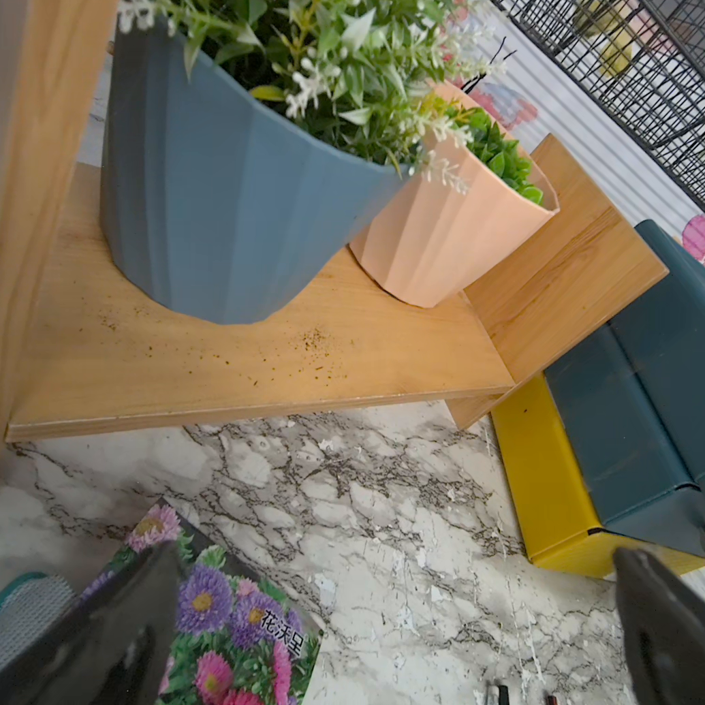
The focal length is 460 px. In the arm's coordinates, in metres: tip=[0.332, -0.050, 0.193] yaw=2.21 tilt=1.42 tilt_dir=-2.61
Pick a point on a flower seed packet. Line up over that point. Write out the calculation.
Flower seed packet: pixel (244, 655)
Where the gripper would land: below the picture
Gap right in the picture ≈ 0.031 m
Gap up in the picture ≈ 0.034 m
Picture right, in the arm's axes = (cos(yaw), sin(yaw)) = (cos(2.21), sin(2.21)) = (-0.597, 0.803)
Picture up, in the arm's axes = (-sin(yaw), cos(yaw)) = (-0.803, -0.597)
Move = gap right * picture right + gap up * picture up = 0.031 * (-0.597, 0.803) + 0.034 * (-0.803, -0.597) = (-0.046, 0.005) m
New position = tip + move = (0.332, -0.050) + (-0.046, 0.005) = (0.286, -0.045) m
Distance to move = sqrt((-0.046)^2 + 0.005^2) = 0.046 m
Lined up already (within 0.02 m)? 0.046 >= 0.02, so no
